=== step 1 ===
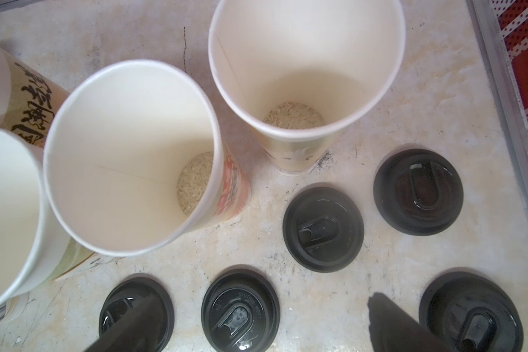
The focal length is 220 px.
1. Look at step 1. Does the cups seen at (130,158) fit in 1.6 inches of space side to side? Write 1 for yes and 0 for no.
0
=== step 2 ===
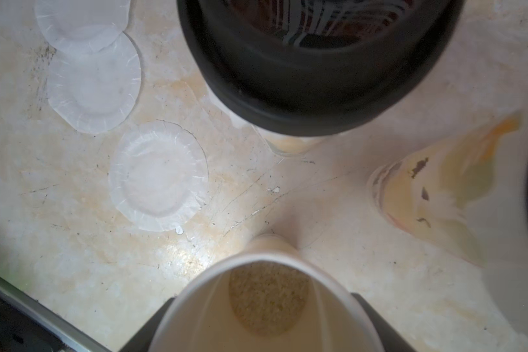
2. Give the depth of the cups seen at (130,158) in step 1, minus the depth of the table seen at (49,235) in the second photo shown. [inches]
-4.0 inches.
